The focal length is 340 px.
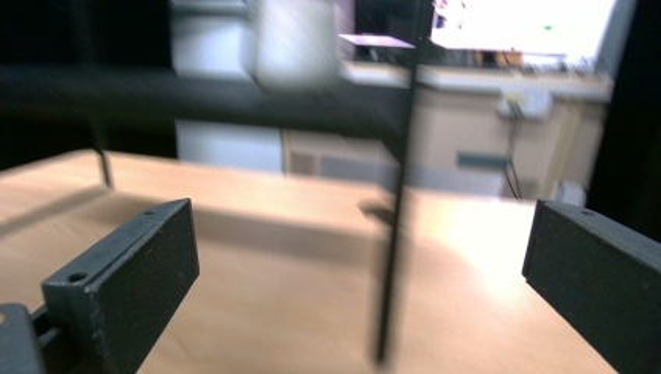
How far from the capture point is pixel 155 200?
17.36 inches

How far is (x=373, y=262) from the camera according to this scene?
1.099 ft
